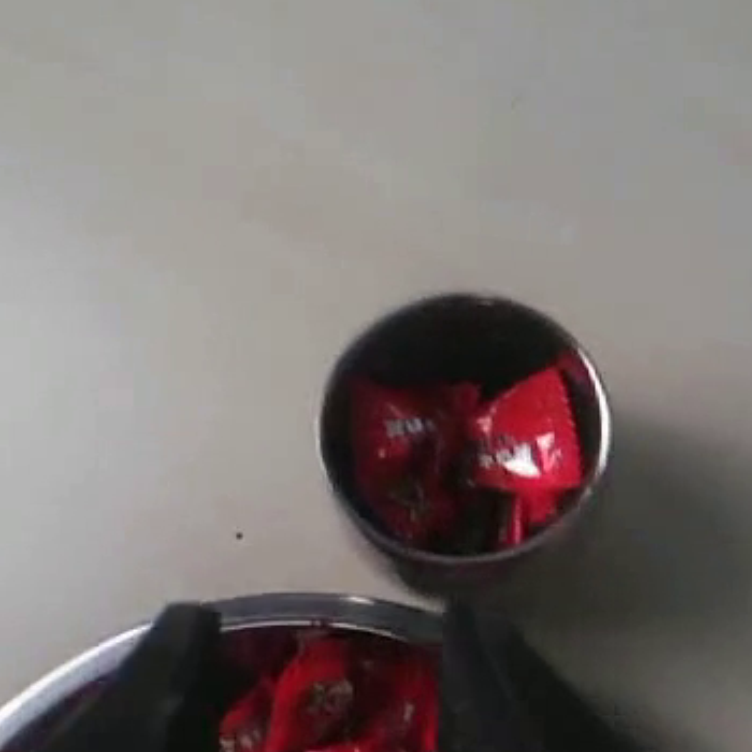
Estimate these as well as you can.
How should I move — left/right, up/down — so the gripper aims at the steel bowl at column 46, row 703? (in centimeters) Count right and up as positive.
-7.2, -9.8

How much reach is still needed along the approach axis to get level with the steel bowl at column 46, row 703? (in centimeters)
12.9

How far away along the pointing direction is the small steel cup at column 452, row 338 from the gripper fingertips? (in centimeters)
14.8

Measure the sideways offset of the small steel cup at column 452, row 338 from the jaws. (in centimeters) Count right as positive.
+3.1

